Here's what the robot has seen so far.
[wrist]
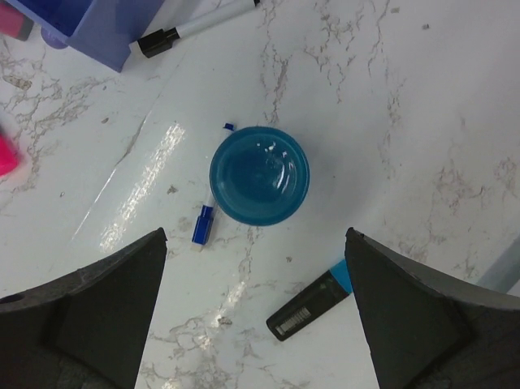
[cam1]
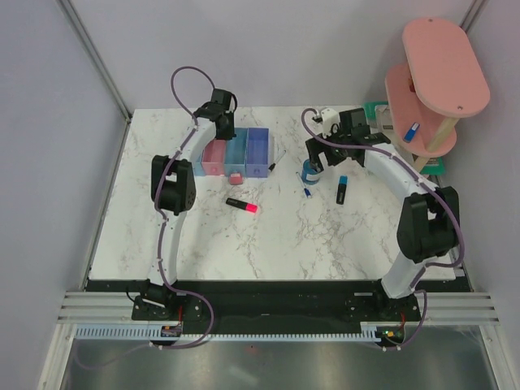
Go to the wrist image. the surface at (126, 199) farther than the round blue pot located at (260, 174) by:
8.1 centimeters
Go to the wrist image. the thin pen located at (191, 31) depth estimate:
26.1 centimeters
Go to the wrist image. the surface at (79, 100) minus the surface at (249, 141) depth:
7.6 centimeters
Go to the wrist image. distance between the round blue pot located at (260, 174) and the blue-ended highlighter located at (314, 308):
13.4 centimeters
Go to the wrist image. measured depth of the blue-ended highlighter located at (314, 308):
26.6 centimeters
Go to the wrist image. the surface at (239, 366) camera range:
29.1 centimeters
